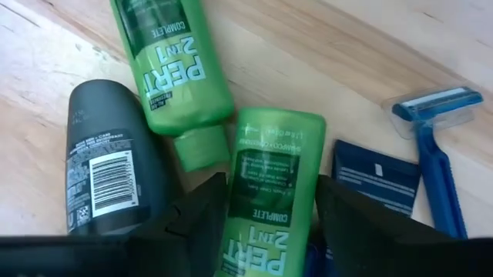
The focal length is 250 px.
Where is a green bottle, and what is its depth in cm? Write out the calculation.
Pixel: (280, 134)
Endpoints: (231, 190), (313, 202)
Apparent size = sqrt((313 - 231)^2 + (202 - 190)^2) = 83 px
Physical size ≈ 3.3 cm
Distance from the camera = focal length * physical size / apparent size = 250 * 3.3 / 83 = 9.9 cm
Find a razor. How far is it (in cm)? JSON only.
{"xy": [418, 110], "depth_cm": 11.3}
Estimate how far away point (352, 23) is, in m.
0.121
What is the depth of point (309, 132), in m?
0.096
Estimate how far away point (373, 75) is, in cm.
12.2
